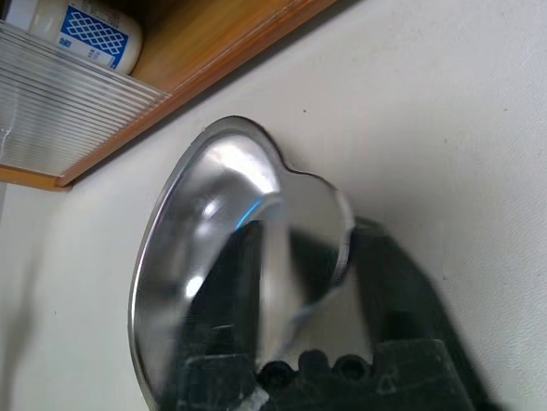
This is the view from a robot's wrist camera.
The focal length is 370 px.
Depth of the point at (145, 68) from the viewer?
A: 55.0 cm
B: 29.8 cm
B: 29.8 cm
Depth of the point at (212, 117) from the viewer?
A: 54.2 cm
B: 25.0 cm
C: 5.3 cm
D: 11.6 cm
B: 25.0 cm
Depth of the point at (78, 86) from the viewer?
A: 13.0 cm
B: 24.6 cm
B: 24.6 cm
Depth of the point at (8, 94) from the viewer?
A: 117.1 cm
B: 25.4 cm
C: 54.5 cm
B: 25.4 cm
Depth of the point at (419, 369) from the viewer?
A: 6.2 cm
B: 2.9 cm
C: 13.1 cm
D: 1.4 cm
A: 6.2 cm
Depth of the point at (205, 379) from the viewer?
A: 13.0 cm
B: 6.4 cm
B: 6.4 cm
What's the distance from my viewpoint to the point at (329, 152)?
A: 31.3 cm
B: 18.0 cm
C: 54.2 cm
B: 18.0 cm
